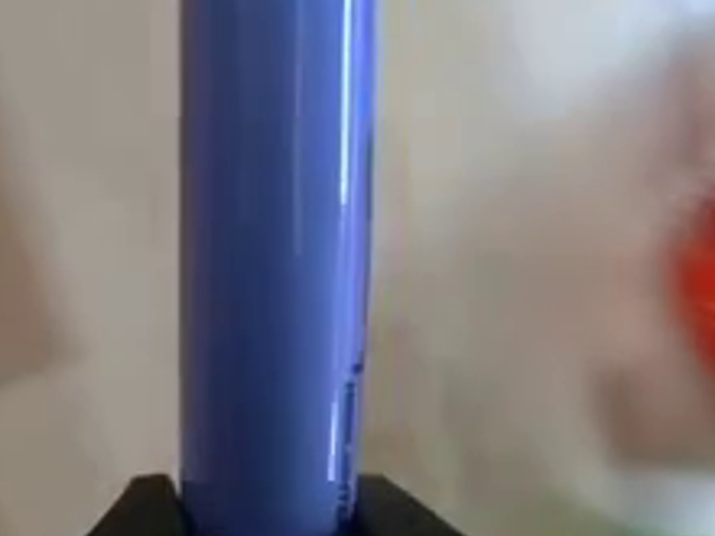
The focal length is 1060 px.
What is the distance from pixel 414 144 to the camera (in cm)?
26.6

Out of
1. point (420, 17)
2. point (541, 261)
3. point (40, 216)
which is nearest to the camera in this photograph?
point (40, 216)

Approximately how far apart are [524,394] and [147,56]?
0.14 meters

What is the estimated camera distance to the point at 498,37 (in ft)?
0.90

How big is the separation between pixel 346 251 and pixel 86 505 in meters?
0.17

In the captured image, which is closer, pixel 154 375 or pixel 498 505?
pixel 154 375

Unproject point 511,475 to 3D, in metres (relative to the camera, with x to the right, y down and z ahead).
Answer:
(0.041, 0.058, 0.301)

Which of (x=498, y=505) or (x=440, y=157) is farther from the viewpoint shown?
(x=498, y=505)

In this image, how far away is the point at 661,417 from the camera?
1.078ft

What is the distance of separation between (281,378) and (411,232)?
185mm

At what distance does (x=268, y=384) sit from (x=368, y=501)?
19mm

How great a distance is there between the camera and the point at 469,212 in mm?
278

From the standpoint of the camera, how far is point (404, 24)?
259mm

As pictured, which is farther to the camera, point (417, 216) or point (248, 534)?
point (417, 216)

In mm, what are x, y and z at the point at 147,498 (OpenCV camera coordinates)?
(-20, 22, 97)

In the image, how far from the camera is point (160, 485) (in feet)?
0.33

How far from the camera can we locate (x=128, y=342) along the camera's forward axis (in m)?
0.23

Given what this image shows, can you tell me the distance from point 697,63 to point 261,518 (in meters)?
0.26

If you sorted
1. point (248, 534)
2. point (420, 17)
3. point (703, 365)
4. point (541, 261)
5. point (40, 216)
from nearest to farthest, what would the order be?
point (248, 534)
point (40, 216)
point (420, 17)
point (541, 261)
point (703, 365)

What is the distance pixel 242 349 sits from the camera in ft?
0.28

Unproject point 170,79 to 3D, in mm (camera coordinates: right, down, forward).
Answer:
(-41, -41, 228)

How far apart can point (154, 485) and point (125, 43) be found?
142 mm

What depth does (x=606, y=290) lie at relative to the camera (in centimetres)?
30.8
